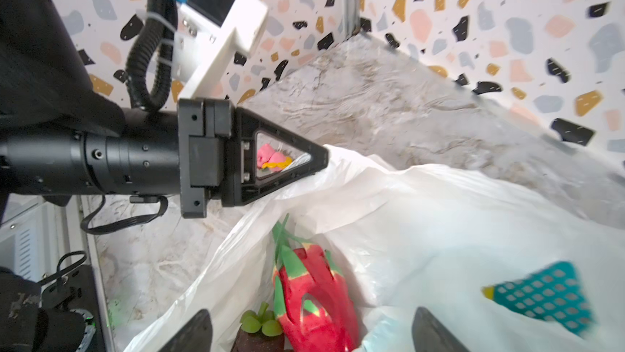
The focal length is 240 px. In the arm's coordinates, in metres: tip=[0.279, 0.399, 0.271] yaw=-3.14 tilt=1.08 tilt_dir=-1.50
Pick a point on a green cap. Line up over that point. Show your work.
Green cap: pixel (268, 327)
Going straight down, the gripper lands at: (333, 345)
Gap right in the image ≈ -0.066 m
Gap up in the image ≈ 0.016 m
Image right, in the arm's axes = (cos(yaw), sin(yaw)) = (cos(-3.14), sin(-3.14)) = (-1.000, -0.002)
Image up, in the arm's axes = (-sin(yaw), cos(yaw)) = (0.002, -1.000)
Move = gap right × image right + gap up × image up = -0.066 × (-1.000, -0.002) + 0.016 × (0.002, -1.000) = (0.066, -0.016) m
Target = tip + move = (0.279, 0.399) + (0.066, -0.016) = (0.345, 0.383) m
Distance to move = √(0.066² + (-0.016)²) = 0.068 m
Lined up already (within 0.02 m)? 0.068 ≥ 0.02, so no
